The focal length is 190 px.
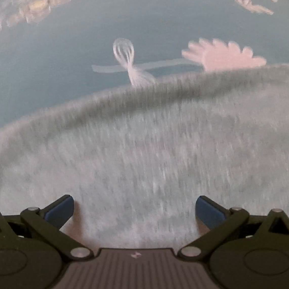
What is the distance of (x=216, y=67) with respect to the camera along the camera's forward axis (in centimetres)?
22.1

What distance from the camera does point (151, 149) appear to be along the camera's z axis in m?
0.172

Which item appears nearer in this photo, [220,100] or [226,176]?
[226,176]

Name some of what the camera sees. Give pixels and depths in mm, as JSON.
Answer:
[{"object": "grey heathered garment", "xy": [163, 154], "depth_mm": 170}, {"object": "blue-grey cotton bedsheet", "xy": [62, 65], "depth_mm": 222}]

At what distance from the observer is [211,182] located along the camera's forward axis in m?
0.160

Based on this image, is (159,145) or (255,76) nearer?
(159,145)

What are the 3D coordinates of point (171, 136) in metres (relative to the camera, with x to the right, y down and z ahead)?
(0.026, -0.008, 0.177)

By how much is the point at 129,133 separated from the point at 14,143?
12.6 cm

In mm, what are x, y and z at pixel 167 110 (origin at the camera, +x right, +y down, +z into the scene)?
(24, -34, 188)

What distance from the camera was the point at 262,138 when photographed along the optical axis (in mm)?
178

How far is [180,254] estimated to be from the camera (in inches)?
2.33

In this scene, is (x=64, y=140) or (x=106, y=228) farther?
(x=64, y=140)

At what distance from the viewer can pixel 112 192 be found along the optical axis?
6.17 inches

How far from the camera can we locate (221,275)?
0.046m

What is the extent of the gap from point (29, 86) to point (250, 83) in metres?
0.287

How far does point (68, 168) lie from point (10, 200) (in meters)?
0.075

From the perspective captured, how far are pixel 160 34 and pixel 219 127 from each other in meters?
0.168

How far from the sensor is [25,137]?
6.84 inches
